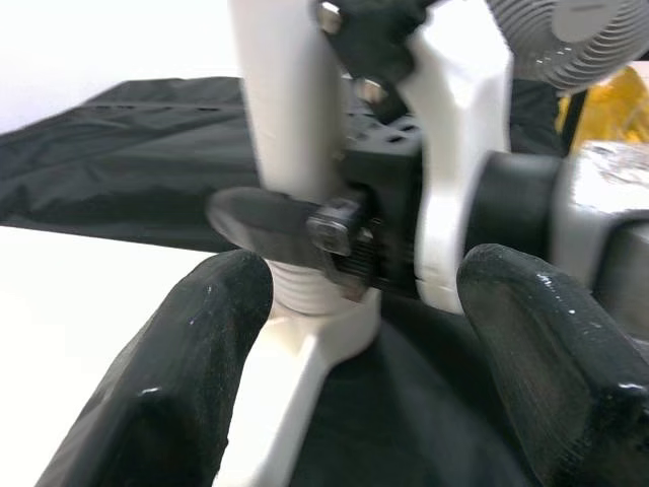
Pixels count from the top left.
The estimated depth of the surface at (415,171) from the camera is 11.8 centimeters.
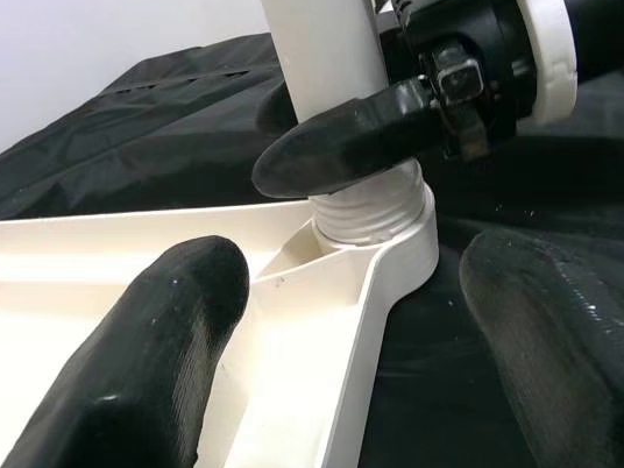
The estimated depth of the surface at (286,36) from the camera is 16.4 centimeters.
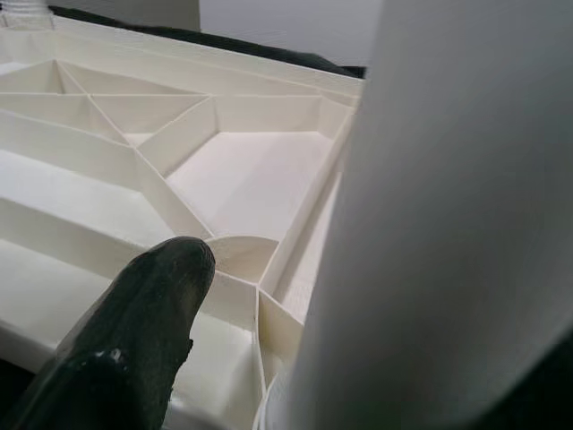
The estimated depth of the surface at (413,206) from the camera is 9.2 centimeters.
